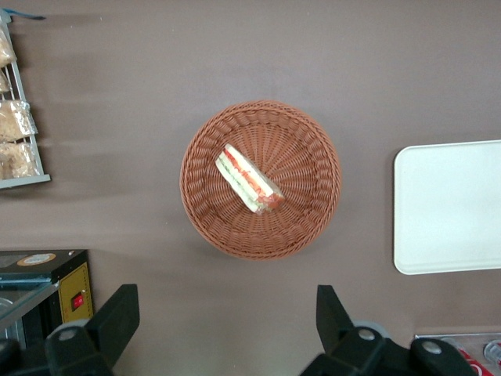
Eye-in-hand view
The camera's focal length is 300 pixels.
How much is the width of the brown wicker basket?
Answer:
My estimate is 29.3 centimetres.
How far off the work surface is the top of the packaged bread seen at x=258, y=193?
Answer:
Its top is 12.9 centimetres up.
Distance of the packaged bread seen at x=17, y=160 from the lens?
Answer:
Somewhere near 56.6 centimetres.
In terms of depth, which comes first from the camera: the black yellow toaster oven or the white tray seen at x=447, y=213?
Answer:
Looks like the black yellow toaster oven.
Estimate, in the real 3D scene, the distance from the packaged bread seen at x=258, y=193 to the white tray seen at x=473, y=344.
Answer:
Just about 60.0 centimetres.
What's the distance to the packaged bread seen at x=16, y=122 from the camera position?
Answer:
Approximately 55.2 centimetres.
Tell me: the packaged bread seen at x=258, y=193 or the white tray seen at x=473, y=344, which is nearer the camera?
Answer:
Should be the packaged bread.
